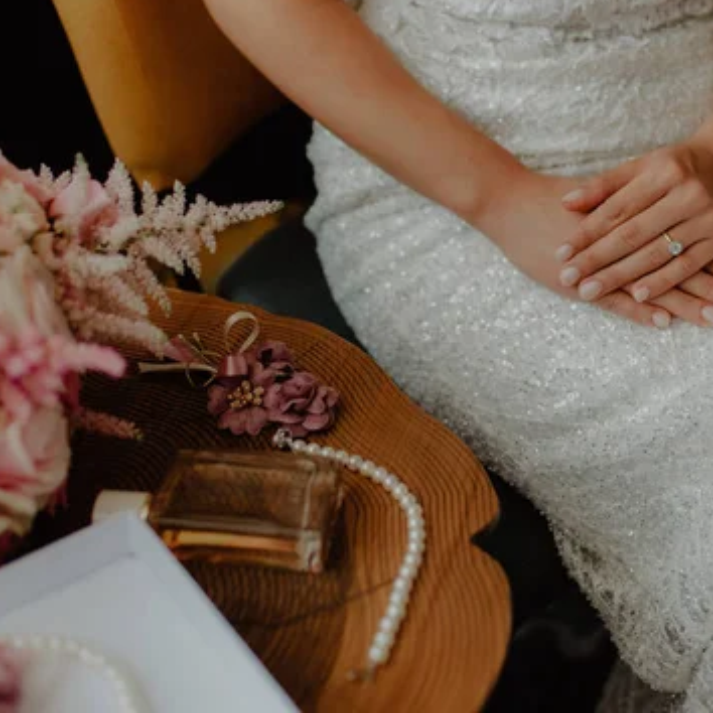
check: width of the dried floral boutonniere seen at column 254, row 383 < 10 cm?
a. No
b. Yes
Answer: b
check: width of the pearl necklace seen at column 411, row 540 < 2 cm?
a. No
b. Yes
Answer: b
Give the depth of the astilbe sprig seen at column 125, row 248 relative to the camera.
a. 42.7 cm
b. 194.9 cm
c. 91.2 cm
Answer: c
